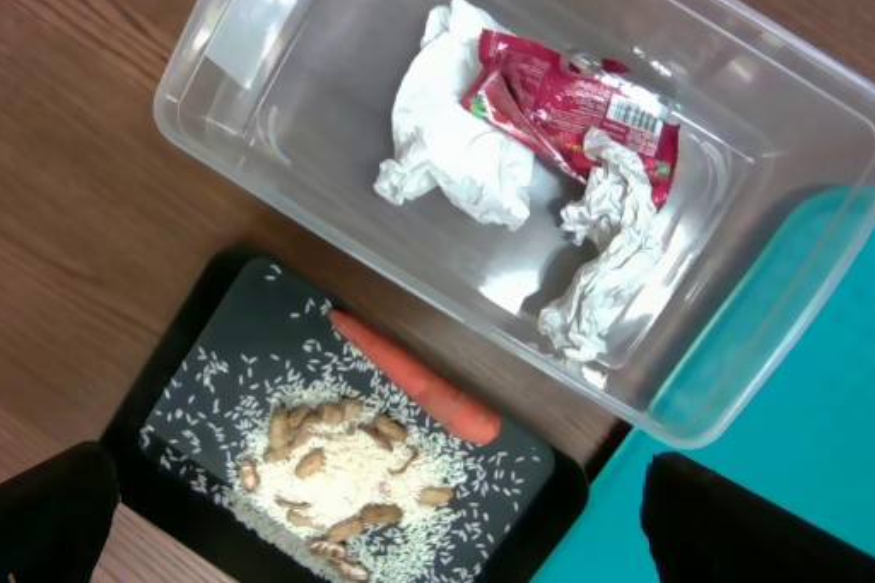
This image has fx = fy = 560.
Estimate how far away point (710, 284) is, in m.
0.355
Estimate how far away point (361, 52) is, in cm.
35.7
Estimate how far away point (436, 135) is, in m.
0.324
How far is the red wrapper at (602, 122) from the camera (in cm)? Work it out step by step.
Physical span ≈ 12.3 cm
Endpoints: (477, 80), (677, 148)
Span in pixels = √((677 - 477)² + (148 - 80)²) = 211 px
Depth = focal length · physical span / span in pixels = 560 · 12.3 / 211 = 32.6 cm
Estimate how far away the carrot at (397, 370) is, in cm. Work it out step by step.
Physical span ≈ 12.1 cm
Endpoints: (335, 327), (494, 437)
Span in pixels = √((494 - 335)² + (437 - 327)²) = 193 px
Depth = focal length · physical span / span in pixels = 560 · 12.1 / 193 = 35.1 cm
